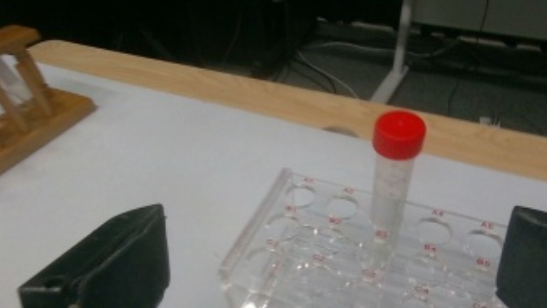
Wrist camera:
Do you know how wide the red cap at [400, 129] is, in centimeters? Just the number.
1.9
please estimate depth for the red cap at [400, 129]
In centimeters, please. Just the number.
14.6
